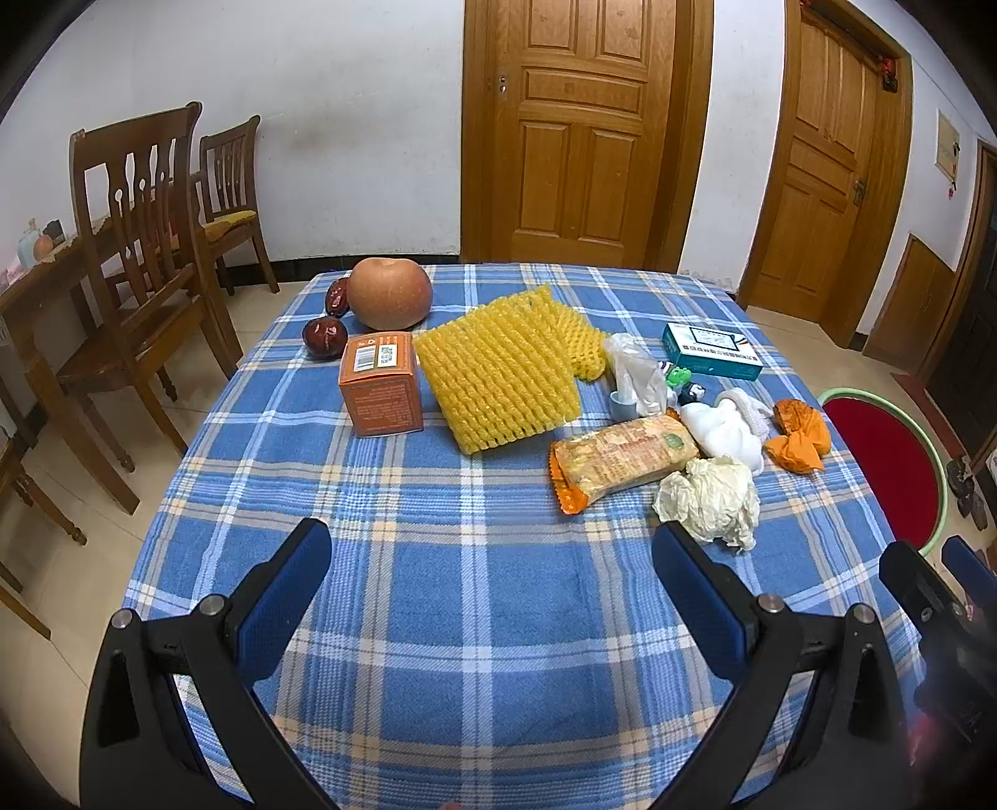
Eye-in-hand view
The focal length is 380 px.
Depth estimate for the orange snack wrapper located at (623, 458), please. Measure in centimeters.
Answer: 20.4 cm
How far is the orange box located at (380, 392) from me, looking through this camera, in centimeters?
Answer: 21.3 cm
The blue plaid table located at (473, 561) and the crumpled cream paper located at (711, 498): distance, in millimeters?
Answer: 122 mm
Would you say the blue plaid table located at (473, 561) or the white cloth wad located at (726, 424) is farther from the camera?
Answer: the white cloth wad
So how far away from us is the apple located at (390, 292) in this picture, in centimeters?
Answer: 29.4 cm
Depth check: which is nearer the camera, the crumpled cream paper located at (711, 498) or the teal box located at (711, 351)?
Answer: the crumpled cream paper
